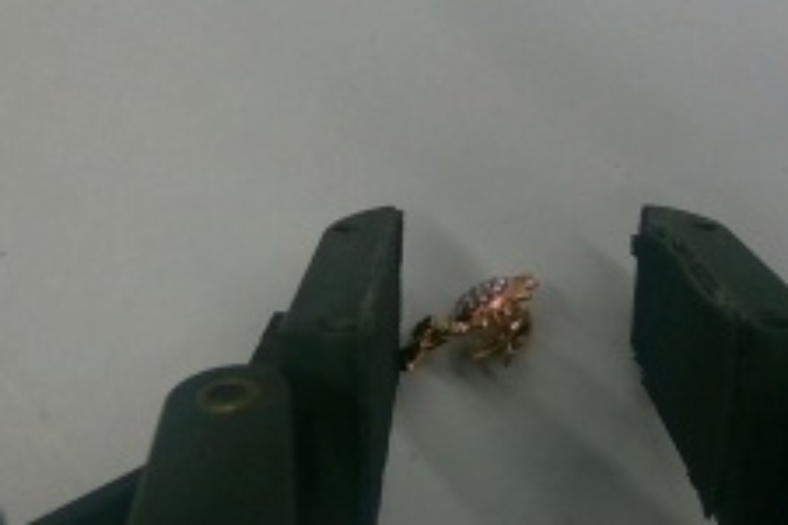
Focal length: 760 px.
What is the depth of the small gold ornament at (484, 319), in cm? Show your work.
True span ≈ 1.7 cm
Edges: (414, 327), (529, 315)
Apparent span = sqrt((529 - 414)^2 + (327 - 315)^2) = 116 px
Distance from the camera = focal length * true span / apparent span = 760 * 1.7 / 116 = 11.1 cm
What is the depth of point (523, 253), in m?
0.115
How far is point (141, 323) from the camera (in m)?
0.113
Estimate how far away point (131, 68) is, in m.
0.126
